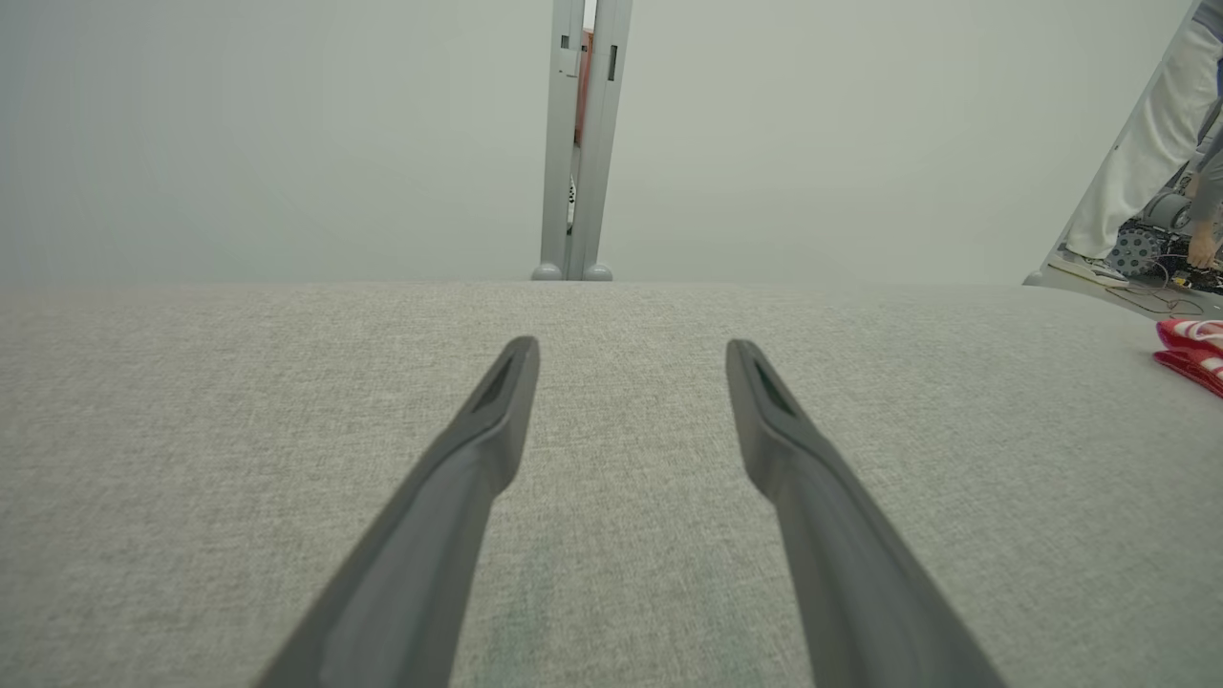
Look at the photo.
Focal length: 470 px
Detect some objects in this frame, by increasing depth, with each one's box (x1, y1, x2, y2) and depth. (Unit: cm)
1. grey metal post: [532, 0, 585, 280]; 48.3 cm
2. grey metal post: [568, 0, 632, 281]; 50.3 cm

